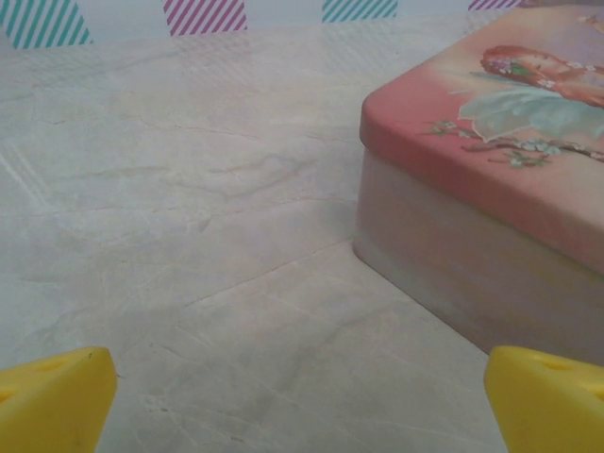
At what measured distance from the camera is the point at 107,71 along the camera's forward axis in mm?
353

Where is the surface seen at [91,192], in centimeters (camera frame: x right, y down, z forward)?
(-13.3, -2.3, 23.8)

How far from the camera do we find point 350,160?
247 millimetres

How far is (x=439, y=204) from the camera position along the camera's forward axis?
0.13m

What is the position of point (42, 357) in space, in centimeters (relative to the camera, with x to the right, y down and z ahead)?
(-11.5, 5.9, 16.7)

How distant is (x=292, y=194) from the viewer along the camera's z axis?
0.747 ft

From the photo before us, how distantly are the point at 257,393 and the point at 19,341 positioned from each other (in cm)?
11.6

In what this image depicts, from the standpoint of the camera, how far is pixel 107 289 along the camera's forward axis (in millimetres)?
188

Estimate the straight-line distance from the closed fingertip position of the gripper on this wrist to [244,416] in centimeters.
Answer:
6.9

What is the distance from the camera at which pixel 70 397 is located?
7.7cm

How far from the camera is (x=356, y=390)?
150 mm

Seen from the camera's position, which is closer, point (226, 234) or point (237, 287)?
point (237, 287)

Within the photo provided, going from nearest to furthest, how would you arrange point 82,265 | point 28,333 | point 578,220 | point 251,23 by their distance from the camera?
point 578,220 → point 28,333 → point 82,265 → point 251,23

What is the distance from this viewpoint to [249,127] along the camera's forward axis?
10.96 inches

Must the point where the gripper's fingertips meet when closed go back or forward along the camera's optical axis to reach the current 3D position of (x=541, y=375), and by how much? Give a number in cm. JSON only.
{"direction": "back", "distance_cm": 1.9}

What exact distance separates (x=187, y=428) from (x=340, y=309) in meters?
0.08

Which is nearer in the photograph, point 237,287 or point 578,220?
point 578,220

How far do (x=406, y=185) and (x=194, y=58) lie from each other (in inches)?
12.04

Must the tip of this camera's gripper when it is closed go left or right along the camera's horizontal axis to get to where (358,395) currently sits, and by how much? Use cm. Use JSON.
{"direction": "right", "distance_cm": 2.4}

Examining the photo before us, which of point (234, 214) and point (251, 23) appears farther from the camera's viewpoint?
point (251, 23)

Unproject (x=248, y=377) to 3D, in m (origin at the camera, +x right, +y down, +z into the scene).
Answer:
(-0.020, 0.063, 0.155)

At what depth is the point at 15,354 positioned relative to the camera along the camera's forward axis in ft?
0.55

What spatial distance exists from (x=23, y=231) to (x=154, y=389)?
0.14 metres

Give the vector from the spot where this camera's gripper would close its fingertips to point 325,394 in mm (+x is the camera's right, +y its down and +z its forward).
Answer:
(11, 33, 57)

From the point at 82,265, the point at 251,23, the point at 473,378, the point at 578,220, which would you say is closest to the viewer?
the point at 578,220

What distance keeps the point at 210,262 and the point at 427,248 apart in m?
0.11

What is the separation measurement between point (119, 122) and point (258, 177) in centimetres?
13.7
